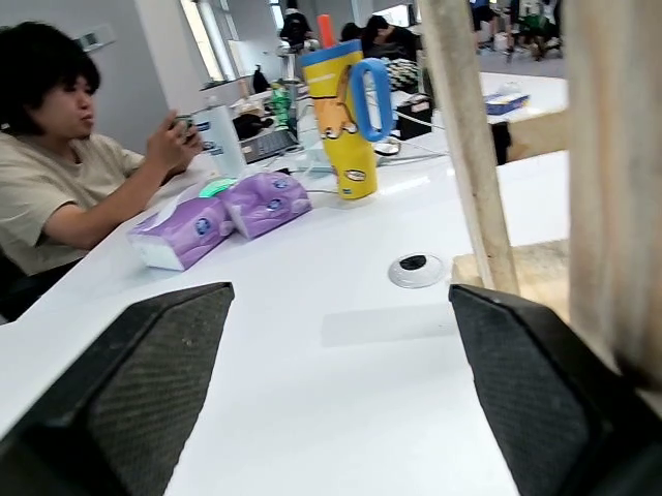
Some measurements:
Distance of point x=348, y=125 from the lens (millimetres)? 454 mm
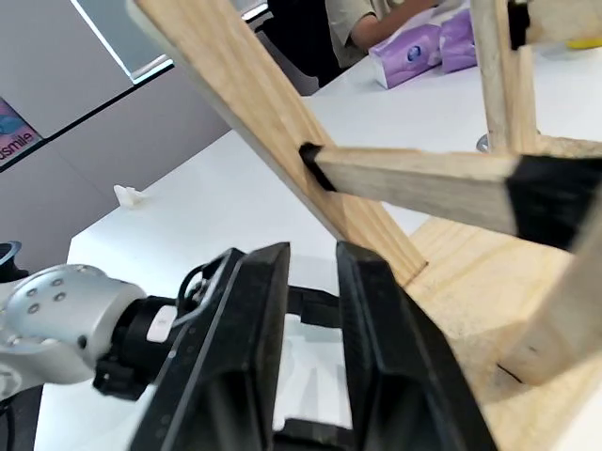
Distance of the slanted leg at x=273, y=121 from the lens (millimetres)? 129 mm
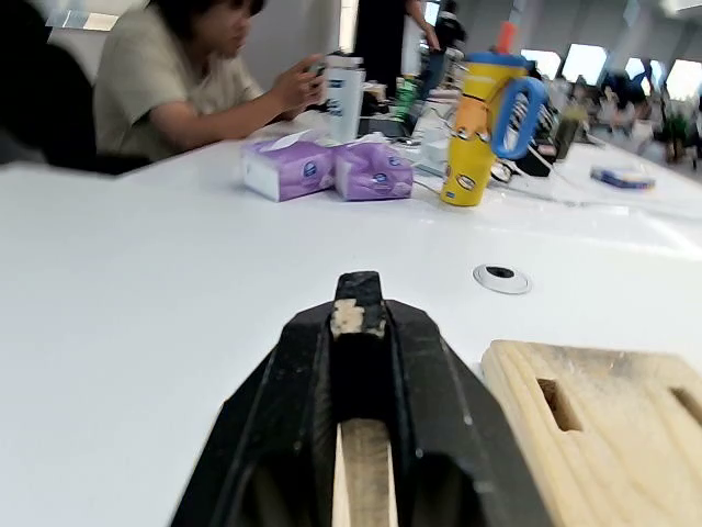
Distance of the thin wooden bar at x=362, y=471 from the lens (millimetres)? 82 mm
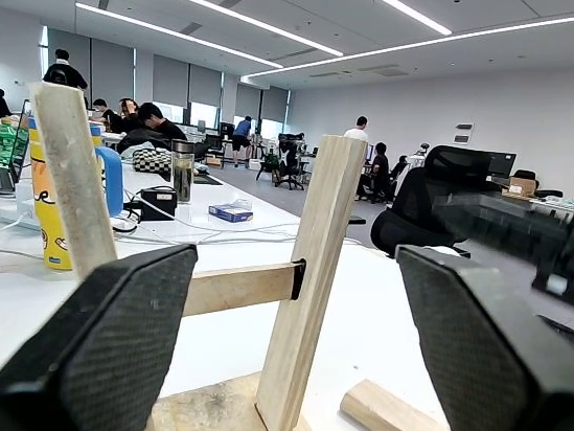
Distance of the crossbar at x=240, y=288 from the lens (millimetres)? 199 mm
